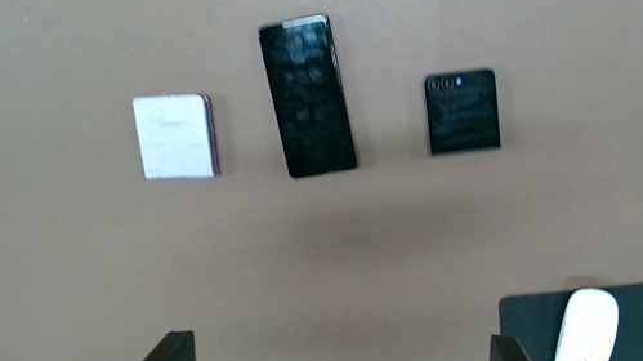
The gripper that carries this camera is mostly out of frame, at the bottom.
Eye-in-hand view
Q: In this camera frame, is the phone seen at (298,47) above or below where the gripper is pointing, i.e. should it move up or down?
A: up
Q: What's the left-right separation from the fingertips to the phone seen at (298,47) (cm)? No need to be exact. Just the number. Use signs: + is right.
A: -7
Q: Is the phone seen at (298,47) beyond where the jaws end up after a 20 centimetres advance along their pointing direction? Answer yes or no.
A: Yes.
